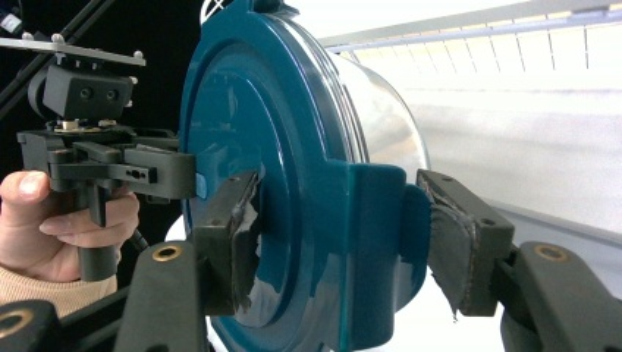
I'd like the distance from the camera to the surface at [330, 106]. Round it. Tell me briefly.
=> 3 in or so.
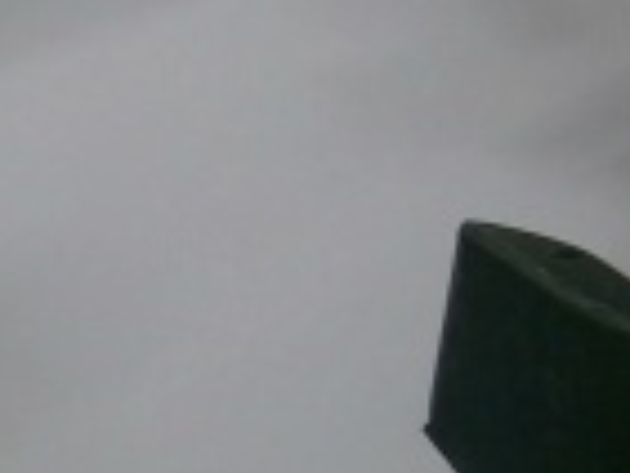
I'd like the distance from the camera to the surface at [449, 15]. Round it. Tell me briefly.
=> 15 in or so.
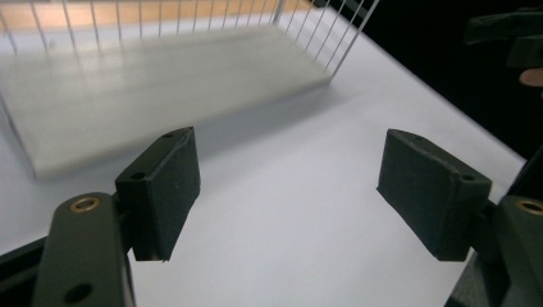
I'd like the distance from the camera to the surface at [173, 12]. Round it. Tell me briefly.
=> 16 in or so.
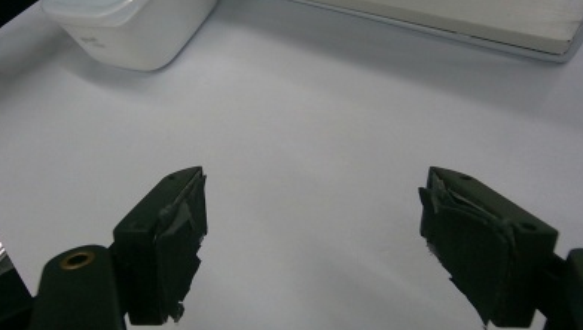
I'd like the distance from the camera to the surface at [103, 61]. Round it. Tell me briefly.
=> 12 in or so.
